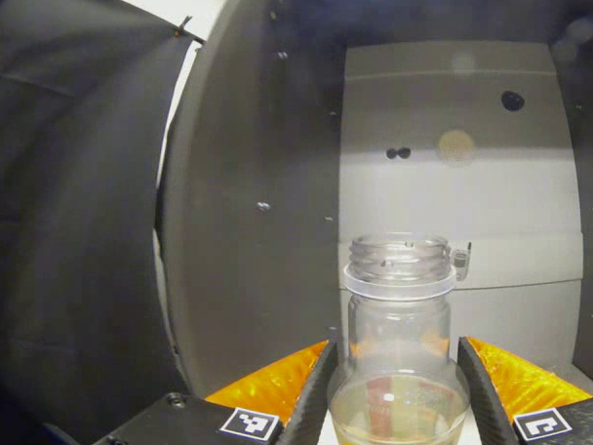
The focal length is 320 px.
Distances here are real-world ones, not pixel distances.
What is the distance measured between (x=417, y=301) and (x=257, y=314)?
0.169m

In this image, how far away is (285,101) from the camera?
278 millimetres

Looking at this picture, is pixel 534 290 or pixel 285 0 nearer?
pixel 285 0

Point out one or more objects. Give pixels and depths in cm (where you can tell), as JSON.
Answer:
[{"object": "clear glass bottle", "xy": [398, 396]}, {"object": "open cabinet", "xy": [254, 241], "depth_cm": 23.8}]

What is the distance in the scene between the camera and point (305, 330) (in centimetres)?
30.7

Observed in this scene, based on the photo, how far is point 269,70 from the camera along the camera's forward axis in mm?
246

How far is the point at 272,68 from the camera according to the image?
0.817 feet

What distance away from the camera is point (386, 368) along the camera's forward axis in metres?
0.095

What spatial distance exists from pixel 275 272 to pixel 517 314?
12.12 inches

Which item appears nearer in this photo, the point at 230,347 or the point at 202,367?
the point at 202,367

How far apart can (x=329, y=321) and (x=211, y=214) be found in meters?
0.242

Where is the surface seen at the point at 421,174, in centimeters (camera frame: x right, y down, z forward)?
(16.3, -7.3, 38.0)

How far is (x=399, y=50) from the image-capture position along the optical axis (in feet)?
1.343

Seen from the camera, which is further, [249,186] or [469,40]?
[469,40]

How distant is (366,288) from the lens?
0.320 ft

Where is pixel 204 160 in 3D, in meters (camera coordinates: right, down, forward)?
(-0.060, -0.041, 0.188)

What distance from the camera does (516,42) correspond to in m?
0.325

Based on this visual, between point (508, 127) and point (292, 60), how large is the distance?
11.90 inches
